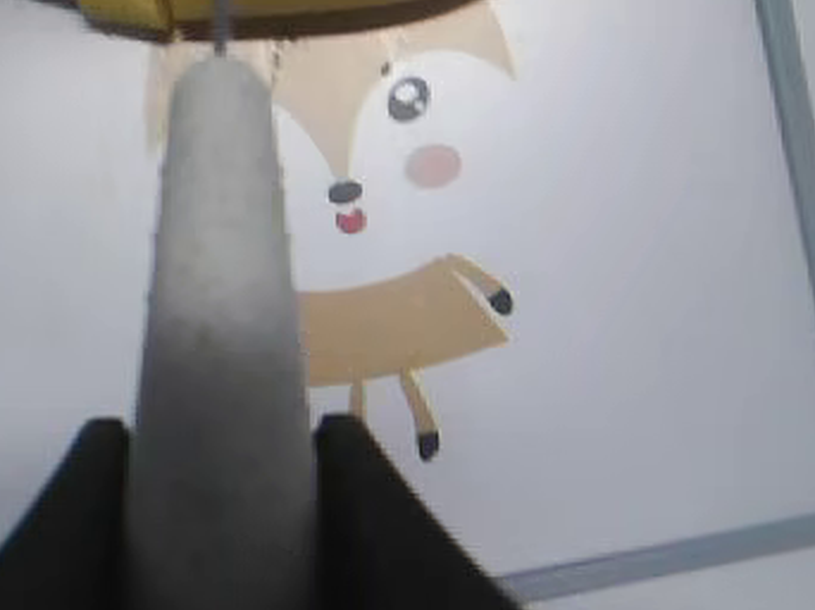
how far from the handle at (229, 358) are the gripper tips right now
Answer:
~20 millimeters
